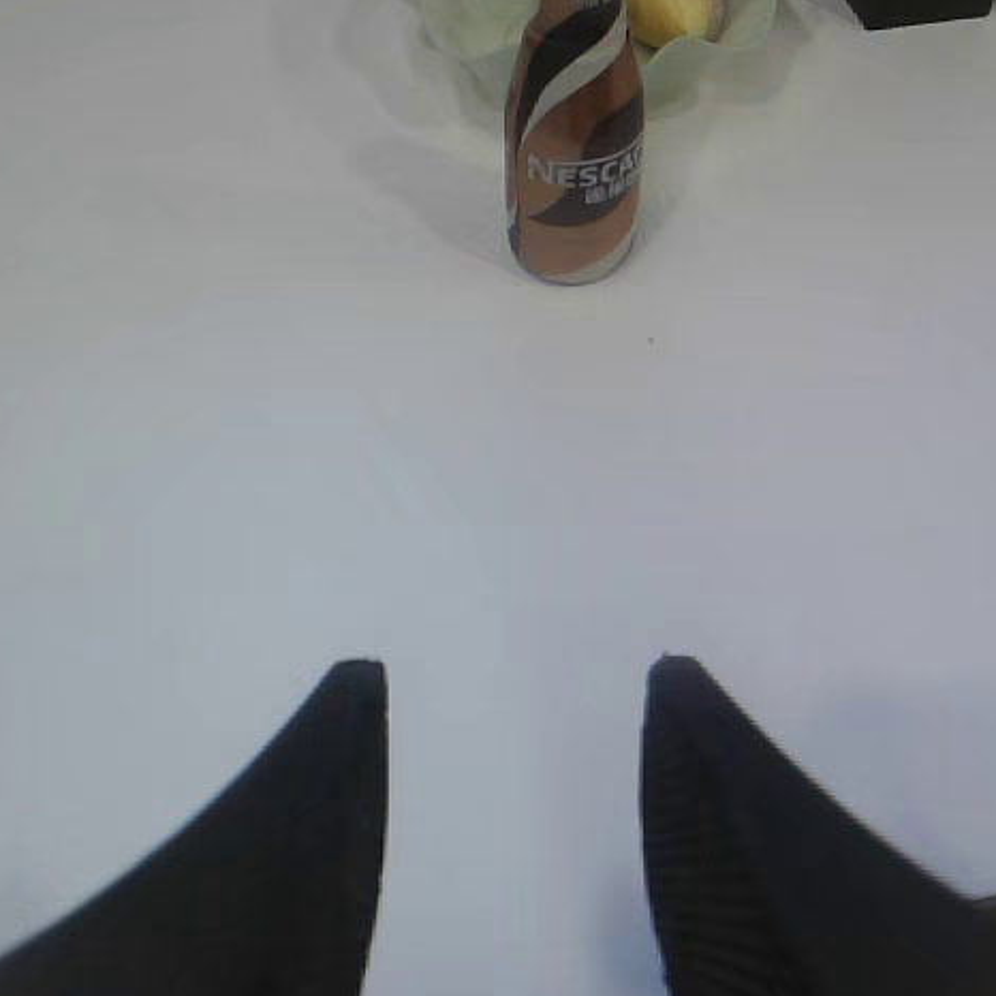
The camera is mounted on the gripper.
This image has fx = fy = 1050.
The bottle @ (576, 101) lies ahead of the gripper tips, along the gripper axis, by 0.32 m.
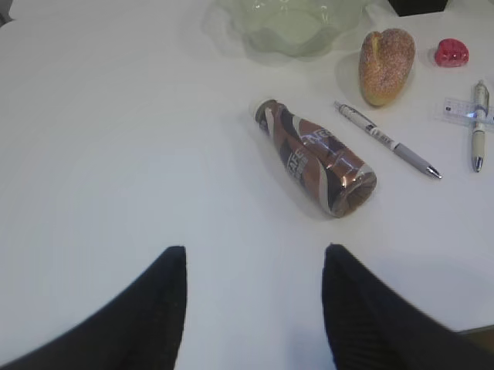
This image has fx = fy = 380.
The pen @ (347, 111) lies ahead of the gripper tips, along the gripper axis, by 0.35 m.
